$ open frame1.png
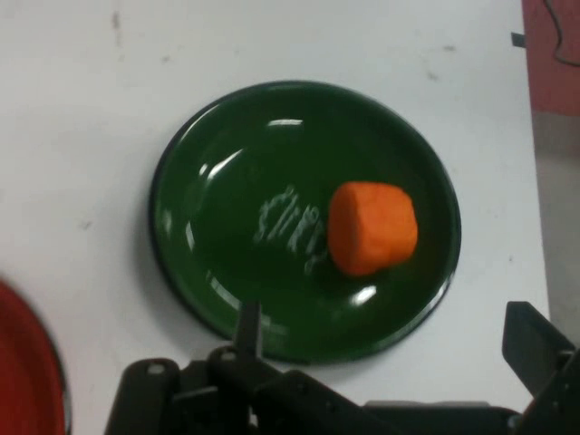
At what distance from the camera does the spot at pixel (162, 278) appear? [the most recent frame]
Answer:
approx. 15.1 inches
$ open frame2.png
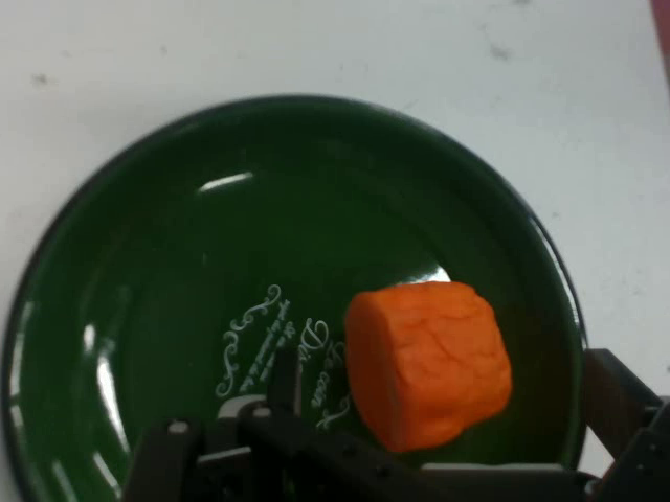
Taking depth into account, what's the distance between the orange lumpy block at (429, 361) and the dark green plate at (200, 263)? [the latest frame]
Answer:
approx. 4.6 inches
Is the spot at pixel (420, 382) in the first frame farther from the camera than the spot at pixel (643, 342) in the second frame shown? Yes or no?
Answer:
yes
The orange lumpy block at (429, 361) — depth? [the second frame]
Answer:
approx. 8.6 inches
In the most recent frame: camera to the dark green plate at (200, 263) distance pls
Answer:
approx. 11.1 inches
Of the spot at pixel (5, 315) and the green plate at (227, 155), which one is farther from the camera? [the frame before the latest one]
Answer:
the green plate at (227, 155)
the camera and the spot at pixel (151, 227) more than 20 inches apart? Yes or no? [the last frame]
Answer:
no
